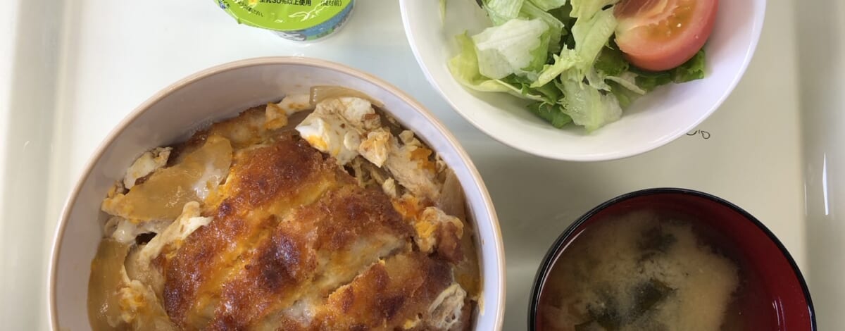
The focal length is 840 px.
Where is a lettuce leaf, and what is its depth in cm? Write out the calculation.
Location: (582, 48)
Edges: (536, 86), (612, 13)
Size in the image = sqrt((612 - 536)^2 + (86 - 13)^2) = 105 px
Physical size: about 3.5 cm
Distance from the camera = focal length * physical size / size in the image = 840 * 3.5 / 105 = 28.0 cm
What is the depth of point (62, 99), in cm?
30.2
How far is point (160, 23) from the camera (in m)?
0.306
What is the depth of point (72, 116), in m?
0.301
